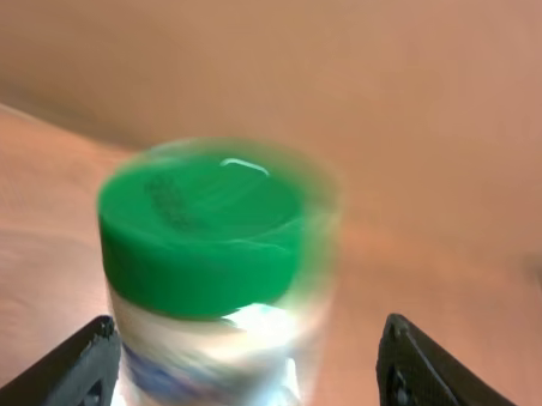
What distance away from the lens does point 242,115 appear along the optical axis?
0.540 metres

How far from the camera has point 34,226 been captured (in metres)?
0.480

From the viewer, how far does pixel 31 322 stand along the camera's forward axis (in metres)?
0.437

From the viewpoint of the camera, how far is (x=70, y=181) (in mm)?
531

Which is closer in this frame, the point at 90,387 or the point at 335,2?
the point at 90,387

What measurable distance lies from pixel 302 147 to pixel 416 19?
0.776ft

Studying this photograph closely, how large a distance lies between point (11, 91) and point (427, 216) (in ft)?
2.384

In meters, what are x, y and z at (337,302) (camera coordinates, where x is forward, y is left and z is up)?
(0.701, -0.115, -0.175)

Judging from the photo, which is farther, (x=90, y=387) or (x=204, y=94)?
(x=204, y=94)

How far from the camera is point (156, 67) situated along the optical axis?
47.2cm

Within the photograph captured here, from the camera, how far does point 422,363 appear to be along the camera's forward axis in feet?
0.224

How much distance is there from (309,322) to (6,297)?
44.5 cm

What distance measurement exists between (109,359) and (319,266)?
647 mm

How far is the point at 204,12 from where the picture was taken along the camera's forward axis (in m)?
0.406

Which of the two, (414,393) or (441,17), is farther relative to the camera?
(441,17)

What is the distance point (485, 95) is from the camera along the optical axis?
49.1cm

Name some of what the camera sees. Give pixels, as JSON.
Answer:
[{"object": "green cap", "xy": [203, 228]}]

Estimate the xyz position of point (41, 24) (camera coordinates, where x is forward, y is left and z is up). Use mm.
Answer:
(424, 268, 209)
